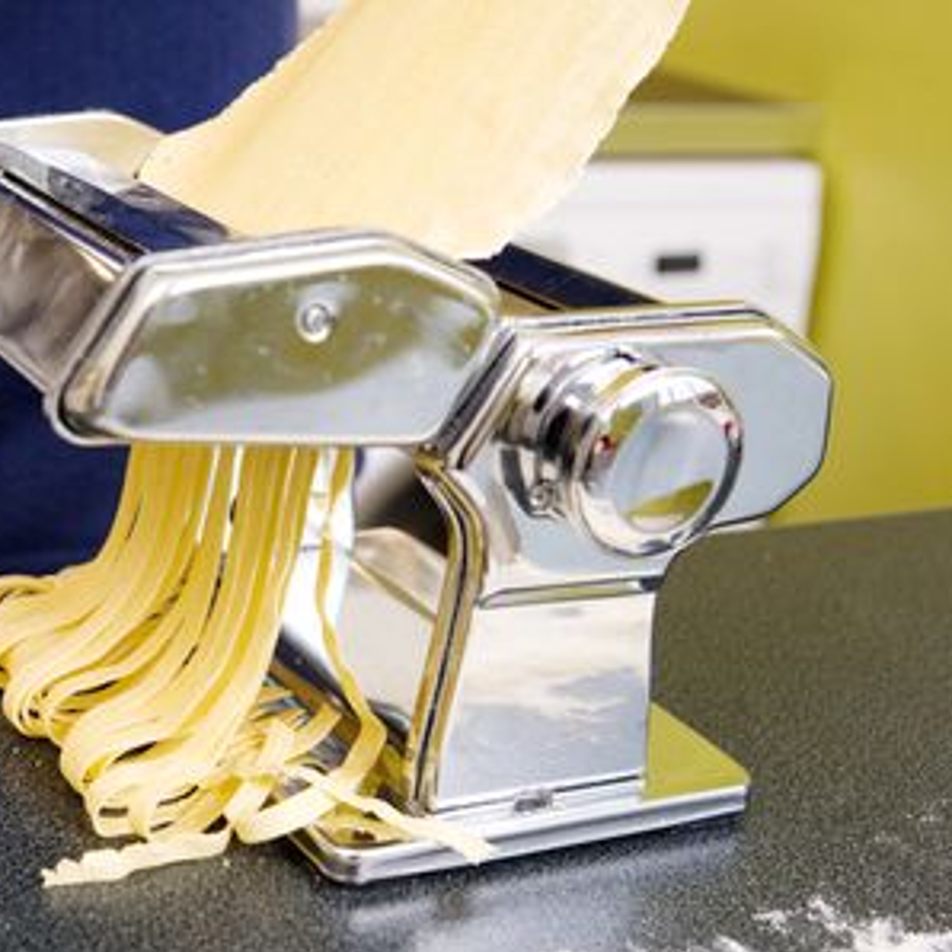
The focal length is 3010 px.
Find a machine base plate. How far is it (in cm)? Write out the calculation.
Position in the image: (560, 816)
Edges: (317, 867), (745, 771)
Span in the image = sqrt((745 - 317)^2 + (867 - 771)^2) = 439 px
Actual span: about 11.8 cm
Depth = focal length * actual span / span in the image = 3010 * 11.8 / 439 = 80.9 cm
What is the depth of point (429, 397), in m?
0.74
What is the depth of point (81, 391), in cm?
70.3
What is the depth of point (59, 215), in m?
0.75
